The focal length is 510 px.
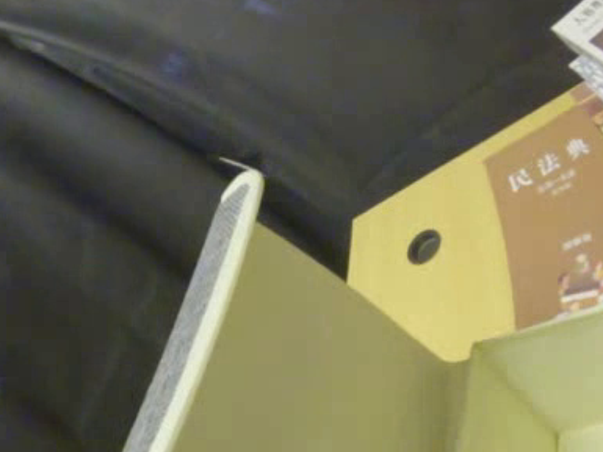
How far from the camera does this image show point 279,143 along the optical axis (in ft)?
3.125

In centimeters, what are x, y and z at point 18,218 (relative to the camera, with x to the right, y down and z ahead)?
(-41.5, -2.9, 69.1)

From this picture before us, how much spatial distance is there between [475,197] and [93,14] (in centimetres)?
68.1

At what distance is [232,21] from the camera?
0.801 meters

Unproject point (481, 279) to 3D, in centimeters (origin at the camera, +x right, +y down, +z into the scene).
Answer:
(21.9, 5.2, 59.1)

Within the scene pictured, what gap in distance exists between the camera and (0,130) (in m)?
0.754

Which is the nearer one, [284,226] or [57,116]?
[57,116]

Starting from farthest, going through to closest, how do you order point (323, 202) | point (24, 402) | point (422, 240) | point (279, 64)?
point (323, 202) → point (279, 64) → point (422, 240) → point (24, 402)

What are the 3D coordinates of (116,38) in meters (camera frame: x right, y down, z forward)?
(-0.275, -0.400, 0.835)

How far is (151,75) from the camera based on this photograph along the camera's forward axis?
0.879m

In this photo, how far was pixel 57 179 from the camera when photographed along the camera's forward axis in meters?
0.773

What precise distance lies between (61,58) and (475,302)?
2.640 feet

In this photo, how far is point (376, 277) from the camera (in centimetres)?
77.0

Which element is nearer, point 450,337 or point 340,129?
point 450,337

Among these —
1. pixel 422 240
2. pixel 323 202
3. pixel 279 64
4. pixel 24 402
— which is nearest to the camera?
pixel 24 402

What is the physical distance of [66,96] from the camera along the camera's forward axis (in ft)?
2.727

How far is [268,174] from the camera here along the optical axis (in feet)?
3.254

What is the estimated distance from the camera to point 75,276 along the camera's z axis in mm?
703

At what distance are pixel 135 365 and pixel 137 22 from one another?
2.173 feet

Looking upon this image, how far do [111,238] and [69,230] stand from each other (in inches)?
2.79

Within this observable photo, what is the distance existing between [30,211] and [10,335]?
9.04 inches

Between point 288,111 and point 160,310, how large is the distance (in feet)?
1.505

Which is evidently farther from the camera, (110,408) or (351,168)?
(351,168)
